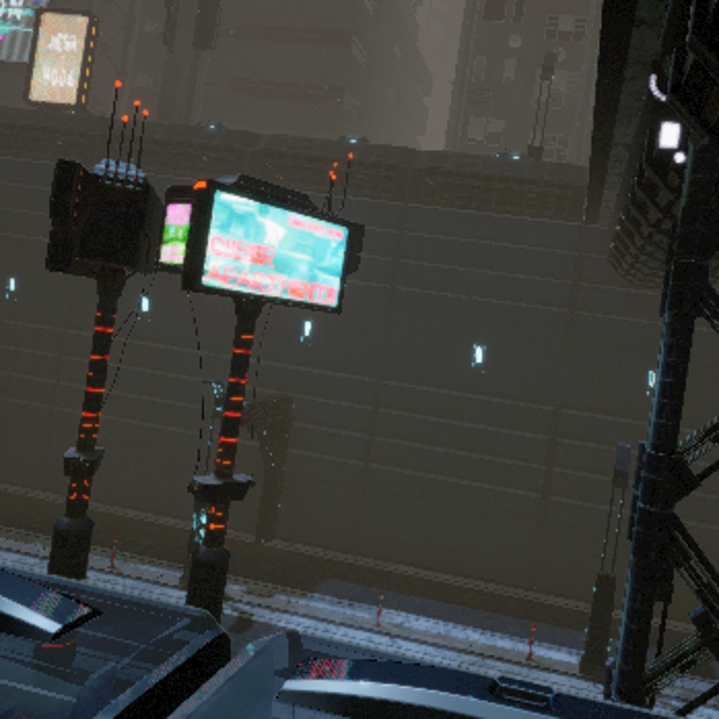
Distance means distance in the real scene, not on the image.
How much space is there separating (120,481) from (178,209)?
18.1 metres

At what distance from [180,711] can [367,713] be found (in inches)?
54.6

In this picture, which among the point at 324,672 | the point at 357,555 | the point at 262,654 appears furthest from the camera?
the point at 357,555

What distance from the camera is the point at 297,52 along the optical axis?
3479cm

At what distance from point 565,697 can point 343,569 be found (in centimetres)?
1699

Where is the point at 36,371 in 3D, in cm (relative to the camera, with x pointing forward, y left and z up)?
(2649, 1145, -37)

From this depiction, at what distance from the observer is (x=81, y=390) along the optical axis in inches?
1020

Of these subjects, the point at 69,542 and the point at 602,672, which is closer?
the point at 69,542

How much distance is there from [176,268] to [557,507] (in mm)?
15137

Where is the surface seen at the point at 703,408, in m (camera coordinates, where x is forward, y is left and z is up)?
(19.15, -10.76, -1.55)

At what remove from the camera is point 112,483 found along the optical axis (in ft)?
84.6

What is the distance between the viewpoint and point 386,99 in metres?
40.4

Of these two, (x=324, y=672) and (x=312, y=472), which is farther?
(x=312, y=472)

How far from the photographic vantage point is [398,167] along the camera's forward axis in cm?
2247

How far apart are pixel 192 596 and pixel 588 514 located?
13.6 m

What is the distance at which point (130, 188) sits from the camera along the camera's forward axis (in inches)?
396

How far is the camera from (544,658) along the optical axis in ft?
53.8

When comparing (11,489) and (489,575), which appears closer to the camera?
(489,575)

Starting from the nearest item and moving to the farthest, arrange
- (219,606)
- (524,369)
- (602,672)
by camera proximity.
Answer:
(219,606) < (602,672) < (524,369)

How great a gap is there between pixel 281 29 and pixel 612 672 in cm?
3662

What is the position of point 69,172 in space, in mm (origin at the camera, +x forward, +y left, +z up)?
(9751, 3862, 2592)

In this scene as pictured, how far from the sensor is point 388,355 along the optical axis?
73.6ft

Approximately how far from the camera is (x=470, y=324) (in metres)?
21.5
